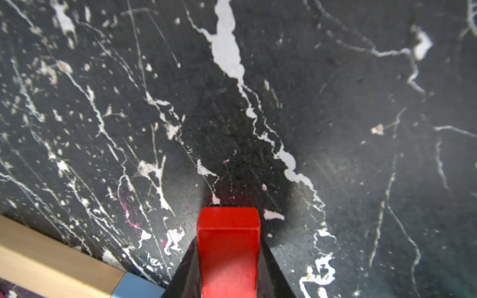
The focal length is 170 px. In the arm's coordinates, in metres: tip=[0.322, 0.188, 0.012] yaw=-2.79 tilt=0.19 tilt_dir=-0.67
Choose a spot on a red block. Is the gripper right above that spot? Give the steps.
Red block: at (227, 226)
Going straight down, the gripper lands at: (232, 246)
Error right in the picture ≈ -0.002 m
Error up in the picture ≈ 0.024 m
Picture right, in the arm's axes = (cos(yaw), sin(yaw)) = (cos(-2.79), sin(-2.79)) = (-0.939, -0.344)
Picture up, in the arm's axes = (-sin(yaw), cos(yaw)) = (0.344, -0.939)
Move = error right · picture right + error up · picture up = -0.002 · (-0.939, -0.344) + 0.024 · (0.344, -0.939) = (0.010, -0.022) m
Target = tip + move = (0.322, 0.188) + (0.010, -0.022) = (0.332, 0.166) m
Distance to move = √(0.010² + (-0.022)²) = 0.024 m
Lined up (within 0.02 m)? 0.024 ≥ 0.02, so no
